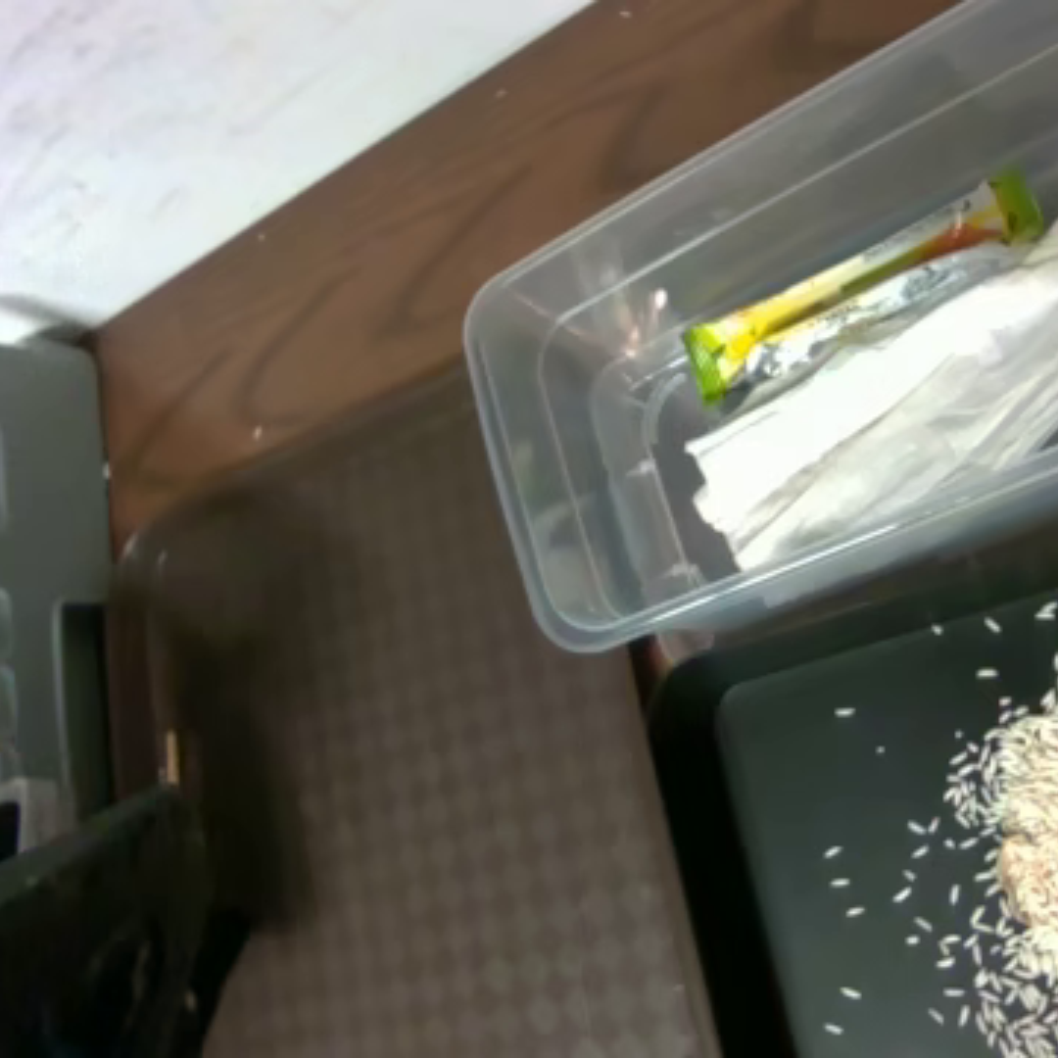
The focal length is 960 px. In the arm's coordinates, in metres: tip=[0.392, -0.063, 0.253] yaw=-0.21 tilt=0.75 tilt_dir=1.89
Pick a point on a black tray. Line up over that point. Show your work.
Black tray: pixel (780, 783)
Going straight down, the gripper lands at: (994, 768)
Offset right in the picture ≈ -0.077 m
Offset up in the picture ≈ -0.007 m
Picture right, in the arm's axes = (cos(yaw), sin(yaw)) = (cos(-0.21), sin(-0.21)) = (0.978, -0.208)
Picture up, in the arm's axes = (-sin(yaw), cos(yaw)) = (0.208, 0.978)
Move = offset right × picture right + offset up × picture up = -0.077 × (0.978, -0.208) + (-0.007) × (0.208, 0.978) = (-0.077, 0.009) m
Goal = tip + move = (0.392, -0.063) + (-0.077, 0.009) = (0.315, -0.054) m
Distance to move = √((-0.077)² + 0.009²) = 0.078 m
Lined up before the move (within 0.02 m)? 0.078 ≥ 0.02, so no
